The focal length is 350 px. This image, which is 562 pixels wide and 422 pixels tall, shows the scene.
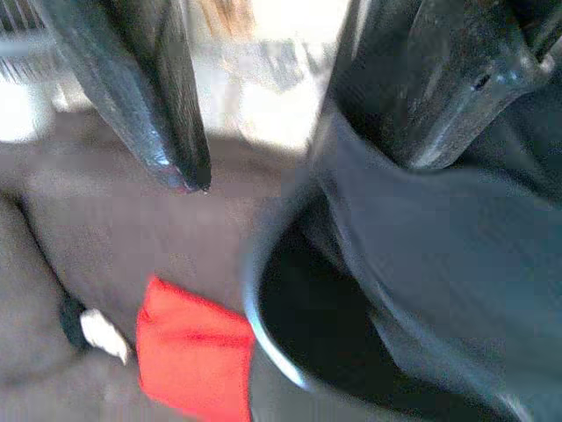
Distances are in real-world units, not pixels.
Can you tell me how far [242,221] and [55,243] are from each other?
0.369 m

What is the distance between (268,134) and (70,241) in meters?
0.511

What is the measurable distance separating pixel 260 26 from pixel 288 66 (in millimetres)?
100

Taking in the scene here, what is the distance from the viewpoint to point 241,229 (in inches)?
23.41

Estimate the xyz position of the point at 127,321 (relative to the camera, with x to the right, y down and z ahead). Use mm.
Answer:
(-345, 234, 786)

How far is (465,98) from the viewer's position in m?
0.064

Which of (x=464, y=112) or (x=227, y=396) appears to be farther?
(x=227, y=396)

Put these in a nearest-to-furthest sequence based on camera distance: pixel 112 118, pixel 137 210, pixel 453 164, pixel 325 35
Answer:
pixel 112 118
pixel 453 164
pixel 137 210
pixel 325 35

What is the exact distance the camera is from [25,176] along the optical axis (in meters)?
0.645

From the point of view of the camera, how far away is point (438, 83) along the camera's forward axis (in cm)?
6.8

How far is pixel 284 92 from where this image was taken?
83.6cm

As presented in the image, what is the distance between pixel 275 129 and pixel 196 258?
0.426m

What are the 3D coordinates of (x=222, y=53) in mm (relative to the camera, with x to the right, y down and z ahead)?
(-138, -373, 812)

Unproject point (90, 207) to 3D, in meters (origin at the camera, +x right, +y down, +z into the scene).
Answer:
(-0.341, -0.014, 0.625)

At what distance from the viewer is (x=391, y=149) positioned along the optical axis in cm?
9.0

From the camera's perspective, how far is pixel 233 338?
0.641m

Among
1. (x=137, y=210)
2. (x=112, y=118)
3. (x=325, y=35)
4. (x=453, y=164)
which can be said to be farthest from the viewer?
(x=325, y=35)

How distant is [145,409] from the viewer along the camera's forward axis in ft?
2.763

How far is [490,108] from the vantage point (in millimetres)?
64

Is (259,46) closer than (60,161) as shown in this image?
No

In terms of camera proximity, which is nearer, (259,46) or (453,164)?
(453,164)

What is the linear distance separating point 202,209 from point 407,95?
0.559 metres

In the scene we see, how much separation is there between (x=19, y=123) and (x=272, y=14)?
50.9cm
